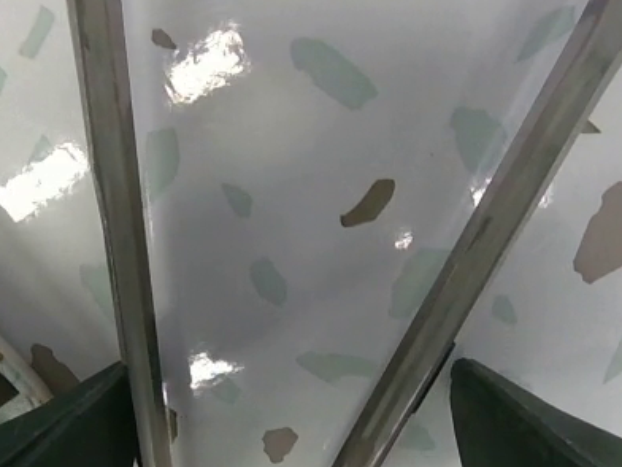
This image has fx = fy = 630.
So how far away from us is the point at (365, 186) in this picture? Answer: 135 mm
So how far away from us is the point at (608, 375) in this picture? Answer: 149 mm
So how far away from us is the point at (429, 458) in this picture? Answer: 155 mm
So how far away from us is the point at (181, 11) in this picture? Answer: 125 mm
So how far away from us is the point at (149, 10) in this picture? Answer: 125 mm
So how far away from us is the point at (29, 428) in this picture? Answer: 95 mm
